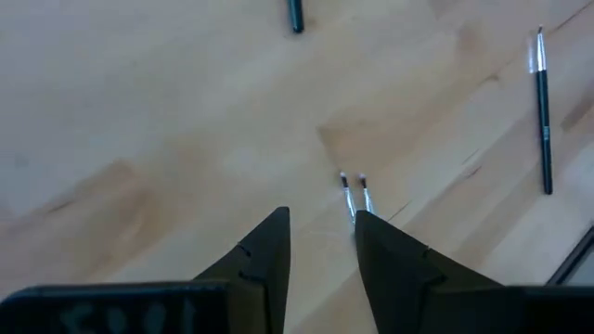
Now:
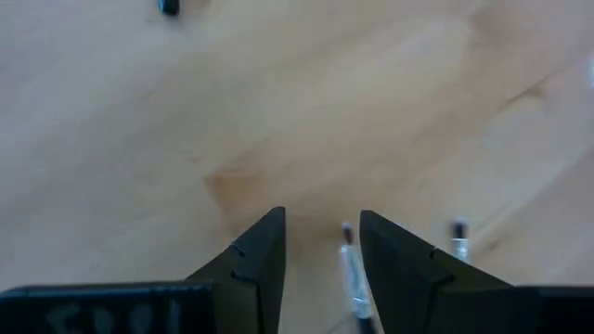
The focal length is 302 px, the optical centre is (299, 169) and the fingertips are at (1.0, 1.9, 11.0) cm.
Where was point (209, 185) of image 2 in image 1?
[318, 131]
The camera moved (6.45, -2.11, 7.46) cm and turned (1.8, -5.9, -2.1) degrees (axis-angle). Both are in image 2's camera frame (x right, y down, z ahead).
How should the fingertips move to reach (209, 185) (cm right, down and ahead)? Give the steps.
Same point in image 1: (318, 131)
Lens distortion: small
With the camera's turn undone = (318, 131) rotated by (-1.8, 5.9, 2.1) degrees = (351, 142)
Shift in x = 351 - 209 = 142 px
Pixels from centre = 351 - 299 = 52 px
Depth = (focal length * move right - pixels from centre * move ahead) / shift = (302 * 6.45 - 52 * 7.46) / 142 = (1947.9 - 387.92) / 142 = 1559.98 / 142 = 11.0 cm
Right of the camera = (x - centre x) * depth / focal length = (209 - 299) * 11.0 / 302 = -3.3 cm
Down from the camera = (y - centre y) * depth / focal length = (185 - 169) * 11.0 / 302 = 0.6 cm
From the fingertips = (right, down, depth) - fingertips = (-3.3, 0.6, 11.0) - (1.0, 1.9, 11.0) = (-4.3, -1.3, 0.0) cm
Is that point where the fingertips would close? maybe
